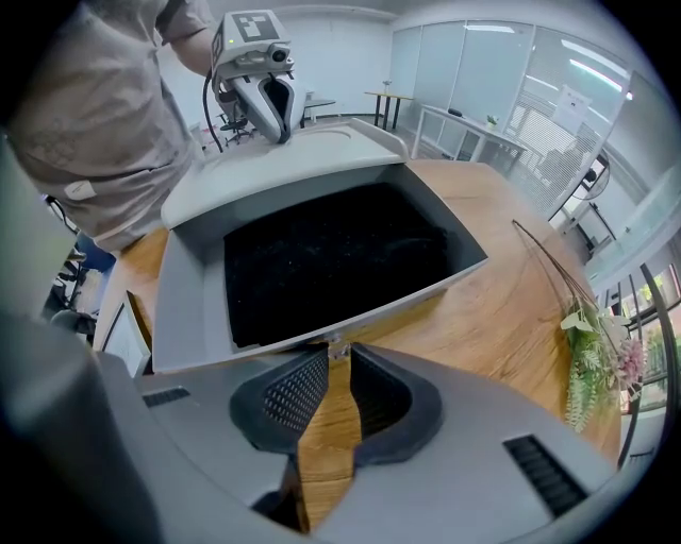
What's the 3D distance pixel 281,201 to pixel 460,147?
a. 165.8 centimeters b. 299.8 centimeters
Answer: b
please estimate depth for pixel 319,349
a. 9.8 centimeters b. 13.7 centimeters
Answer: a
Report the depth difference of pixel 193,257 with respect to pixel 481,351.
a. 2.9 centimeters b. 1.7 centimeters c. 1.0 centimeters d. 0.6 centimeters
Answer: a
